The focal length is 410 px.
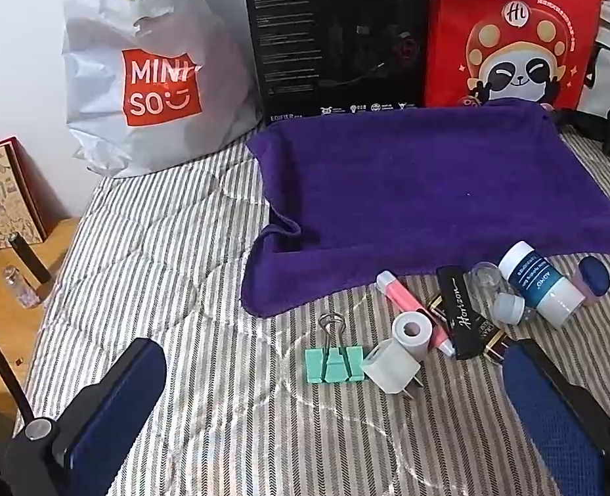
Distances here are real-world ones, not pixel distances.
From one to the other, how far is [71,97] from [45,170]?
34.2 centimetres

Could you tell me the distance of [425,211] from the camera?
37.5 centimetres

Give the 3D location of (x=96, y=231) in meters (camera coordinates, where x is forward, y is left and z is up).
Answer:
(0.416, 0.237, 0.016)

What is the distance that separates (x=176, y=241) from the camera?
0.394 m

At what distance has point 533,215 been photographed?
0.355 meters

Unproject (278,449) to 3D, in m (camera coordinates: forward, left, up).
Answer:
(0.251, 0.020, -0.137)

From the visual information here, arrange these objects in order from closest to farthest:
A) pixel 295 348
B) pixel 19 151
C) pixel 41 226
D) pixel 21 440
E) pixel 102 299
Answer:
pixel 21 440
pixel 295 348
pixel 102 299
pixel 19 151
pixel 41 226

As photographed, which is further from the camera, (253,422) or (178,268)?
(178,268)

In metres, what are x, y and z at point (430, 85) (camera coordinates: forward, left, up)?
(0.454, -0.154, 0.201)

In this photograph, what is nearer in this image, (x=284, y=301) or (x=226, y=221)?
(x=284, y=301)

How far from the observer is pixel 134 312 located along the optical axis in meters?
0.340

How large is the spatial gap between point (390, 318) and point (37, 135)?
67.5 cm

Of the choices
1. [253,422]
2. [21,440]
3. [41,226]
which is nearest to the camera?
[21,440]

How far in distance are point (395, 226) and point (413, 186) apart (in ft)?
0.202

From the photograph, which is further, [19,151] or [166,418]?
[19,151]

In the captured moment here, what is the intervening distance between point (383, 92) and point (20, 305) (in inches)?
26.88

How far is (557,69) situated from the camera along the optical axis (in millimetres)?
410

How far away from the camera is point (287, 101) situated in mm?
477

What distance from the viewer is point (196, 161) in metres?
0.482

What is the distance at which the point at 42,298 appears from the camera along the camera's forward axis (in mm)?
583

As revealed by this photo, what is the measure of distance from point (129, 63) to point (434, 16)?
34.0cm

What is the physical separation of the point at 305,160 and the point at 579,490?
0.413m

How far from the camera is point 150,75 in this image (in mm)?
369
